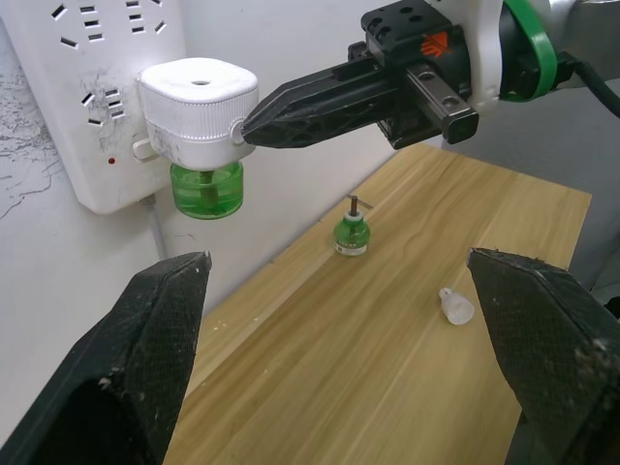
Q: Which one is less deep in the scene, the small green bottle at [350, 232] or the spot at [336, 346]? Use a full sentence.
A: Of the two, the small green bottle at [350, 232] and the spot at [336, 346], the one nearest the camera is the spot at [336, 346].
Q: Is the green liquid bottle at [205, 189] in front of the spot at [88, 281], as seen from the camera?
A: Yes
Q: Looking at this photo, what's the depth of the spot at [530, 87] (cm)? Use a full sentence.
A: In this image, the depth of the spot at [530, 87] is roughly 17 cm.
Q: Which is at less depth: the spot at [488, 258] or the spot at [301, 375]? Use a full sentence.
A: Weighing the spot at [488, 258] against the spot at [301, 375] for camera distance, the nearer is the spot at [488, 258].
